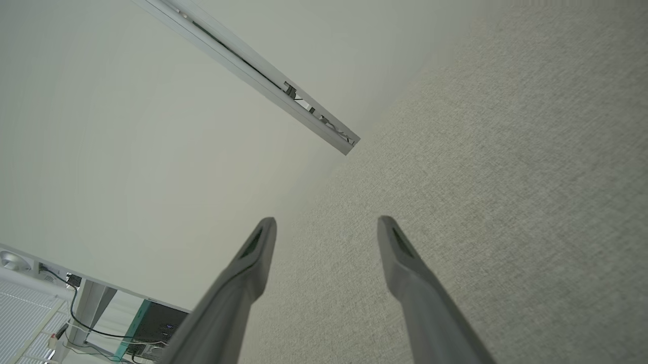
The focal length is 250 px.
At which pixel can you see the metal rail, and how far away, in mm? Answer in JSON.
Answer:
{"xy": [262, 81], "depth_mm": 626}

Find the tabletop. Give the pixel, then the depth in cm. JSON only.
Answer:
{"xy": [507, 177], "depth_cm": 16.6}

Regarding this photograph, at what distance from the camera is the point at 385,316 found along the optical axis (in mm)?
188

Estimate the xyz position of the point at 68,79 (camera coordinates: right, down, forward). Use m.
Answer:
(-0.622, -0.299, 0.578)

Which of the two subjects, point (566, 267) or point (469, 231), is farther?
point (469, 231)

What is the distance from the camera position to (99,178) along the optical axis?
721 millimetres

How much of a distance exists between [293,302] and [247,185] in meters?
0.542

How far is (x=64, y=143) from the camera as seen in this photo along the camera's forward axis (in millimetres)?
658

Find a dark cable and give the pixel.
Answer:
(72, 310)

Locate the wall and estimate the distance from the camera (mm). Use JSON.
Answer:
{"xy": [126, 151], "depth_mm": 690}

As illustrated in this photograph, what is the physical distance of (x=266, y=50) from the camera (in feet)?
1.939

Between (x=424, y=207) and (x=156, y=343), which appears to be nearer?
(x=424, y=207)

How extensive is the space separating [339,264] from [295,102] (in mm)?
528

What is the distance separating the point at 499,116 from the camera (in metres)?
0.197

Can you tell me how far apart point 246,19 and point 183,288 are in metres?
0.960

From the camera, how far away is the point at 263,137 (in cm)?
70.1

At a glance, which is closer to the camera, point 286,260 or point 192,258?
point 286,260

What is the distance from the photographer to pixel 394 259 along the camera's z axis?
0.270 feet

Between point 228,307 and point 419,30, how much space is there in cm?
71.5

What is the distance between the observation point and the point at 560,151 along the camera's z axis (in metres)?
0.147

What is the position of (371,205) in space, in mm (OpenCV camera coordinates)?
(53, 4, 272)
